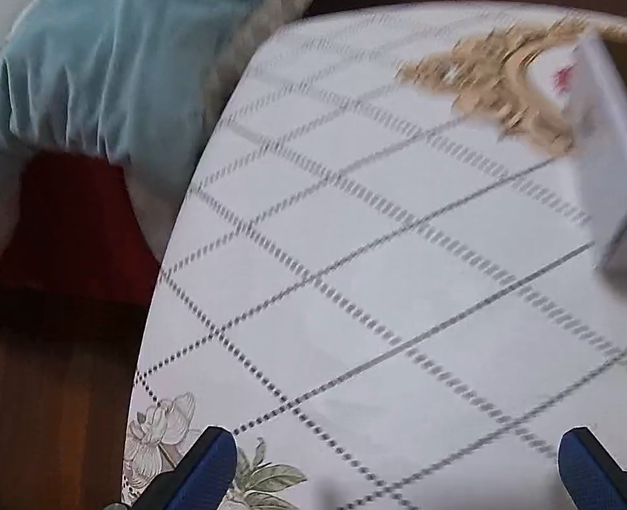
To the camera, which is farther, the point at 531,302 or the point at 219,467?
the point at 531,302

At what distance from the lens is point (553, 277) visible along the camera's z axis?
168mm

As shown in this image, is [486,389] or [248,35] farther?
[248,35]

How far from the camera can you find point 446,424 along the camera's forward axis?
0.506 feet

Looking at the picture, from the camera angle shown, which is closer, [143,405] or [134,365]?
[143,405]

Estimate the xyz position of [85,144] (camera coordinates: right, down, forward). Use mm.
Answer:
(-191, -96, 278)

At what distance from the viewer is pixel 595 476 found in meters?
0.066

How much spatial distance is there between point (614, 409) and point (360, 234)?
0.159 meters

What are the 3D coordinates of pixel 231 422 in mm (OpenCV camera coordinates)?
(-46, 85, 190)

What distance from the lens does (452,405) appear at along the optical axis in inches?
6.19

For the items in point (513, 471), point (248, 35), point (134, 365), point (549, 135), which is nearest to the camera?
point (513, 471)

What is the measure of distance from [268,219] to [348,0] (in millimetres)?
1388

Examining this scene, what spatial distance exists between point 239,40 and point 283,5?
4.61 inches

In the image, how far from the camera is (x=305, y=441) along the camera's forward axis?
17.3 cm

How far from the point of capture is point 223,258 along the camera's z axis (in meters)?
0.241

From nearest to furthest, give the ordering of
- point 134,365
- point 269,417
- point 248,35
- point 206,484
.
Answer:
1. point 206,484
2. point 269,417
3. point 248,35
4. point 134,365

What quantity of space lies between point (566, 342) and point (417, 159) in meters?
0.135

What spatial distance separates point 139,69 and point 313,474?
11.68 inches

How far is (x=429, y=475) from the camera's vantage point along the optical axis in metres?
0.146

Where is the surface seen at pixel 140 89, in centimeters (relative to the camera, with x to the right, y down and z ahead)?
(-13.6, -12.8, 26.3)

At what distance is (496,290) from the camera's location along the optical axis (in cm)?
17.5

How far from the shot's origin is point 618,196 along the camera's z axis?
0.418 feet

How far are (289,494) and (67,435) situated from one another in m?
0.959
